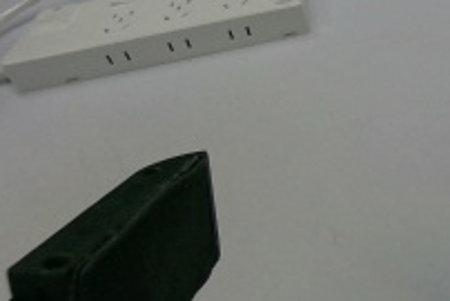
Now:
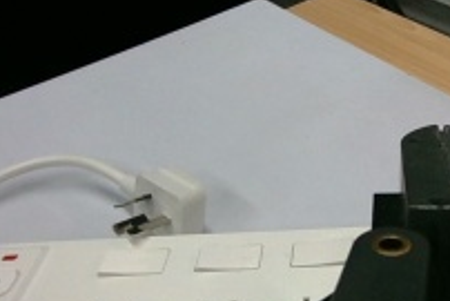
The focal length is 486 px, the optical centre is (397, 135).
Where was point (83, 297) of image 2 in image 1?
[104, 12]
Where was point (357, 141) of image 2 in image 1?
out of view
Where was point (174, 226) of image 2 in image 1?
out of view
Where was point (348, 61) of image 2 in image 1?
out of view
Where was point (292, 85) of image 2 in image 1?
out of view
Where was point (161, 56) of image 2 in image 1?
out of view
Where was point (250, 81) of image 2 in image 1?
out of view
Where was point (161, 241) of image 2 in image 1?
out of view
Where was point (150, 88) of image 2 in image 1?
out of view
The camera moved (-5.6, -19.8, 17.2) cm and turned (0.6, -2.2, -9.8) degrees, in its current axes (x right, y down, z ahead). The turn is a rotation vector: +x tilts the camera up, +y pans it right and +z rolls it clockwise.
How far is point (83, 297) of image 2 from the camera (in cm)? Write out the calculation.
Same point in image 1: (104, 12)
Lens distortion: small
With the camera's turn undone = (104, 12) rotated by (-0.6, 2.2, 9.8) degrees = (154, -25)
Disparity in y = -25 - 297 = -322 px
Pixels from centre = -25 - 135 = -160 px
Depth = (focal length * move down - pixels from centre * move ahead) / disparity = (486 * (-19.8) - (-160) * 17.2) / (-322) = (-9622.8 - (-2752)) / (-322) = -6870.8 / (-322) = 21.3 cm
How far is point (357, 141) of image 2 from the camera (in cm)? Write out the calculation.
Same point in image 1: out of view, so can't triangulate
Depth: about 32.4 cm
